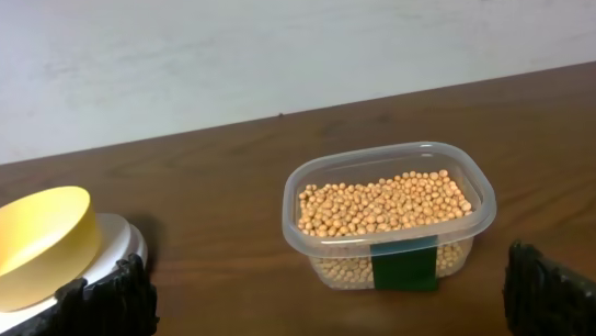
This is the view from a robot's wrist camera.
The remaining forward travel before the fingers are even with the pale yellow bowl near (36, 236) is 20 cm.
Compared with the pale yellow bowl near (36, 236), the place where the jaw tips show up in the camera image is lower.
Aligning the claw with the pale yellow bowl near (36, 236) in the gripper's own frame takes 27 cm to the left and 14 cm down.
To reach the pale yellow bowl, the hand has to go left.
